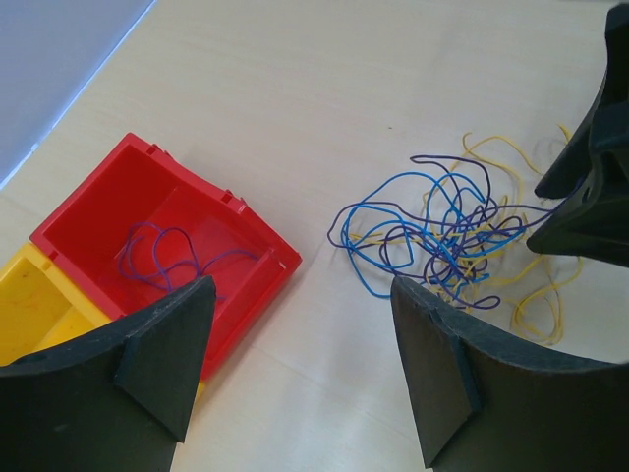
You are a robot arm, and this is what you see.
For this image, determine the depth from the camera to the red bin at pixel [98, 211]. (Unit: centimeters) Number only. 33.5
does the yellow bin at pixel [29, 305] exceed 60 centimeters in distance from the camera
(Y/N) N.
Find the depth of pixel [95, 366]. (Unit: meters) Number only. 0.071
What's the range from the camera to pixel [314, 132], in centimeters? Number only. 39.0
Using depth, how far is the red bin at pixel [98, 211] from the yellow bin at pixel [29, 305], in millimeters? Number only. 97
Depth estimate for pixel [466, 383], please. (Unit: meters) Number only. 0.077
